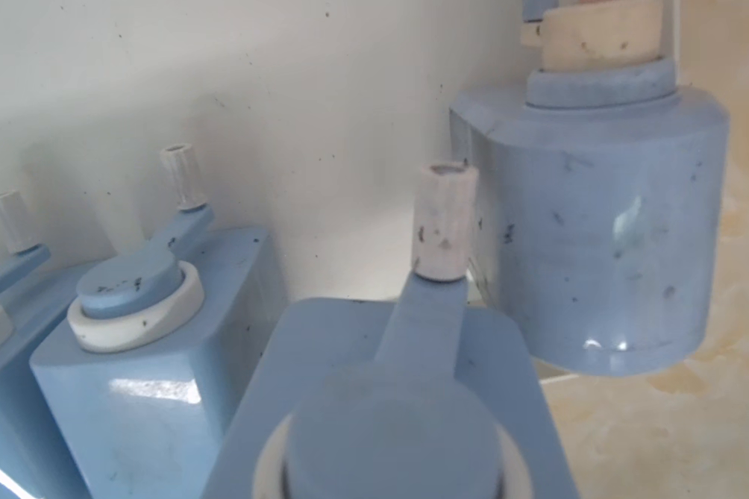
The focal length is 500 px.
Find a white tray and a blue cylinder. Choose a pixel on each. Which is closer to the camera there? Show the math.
White tray: pixel (31, 5), depth ≈ 16.9 cm
Blue cylinder: pixel (598, 151), depth ≈ 10.4 cm
Compare the depths: 10.4 < 16.9
Closer: blue cylinder
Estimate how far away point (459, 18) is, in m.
0.172
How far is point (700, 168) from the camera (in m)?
0.105
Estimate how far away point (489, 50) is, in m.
0.176
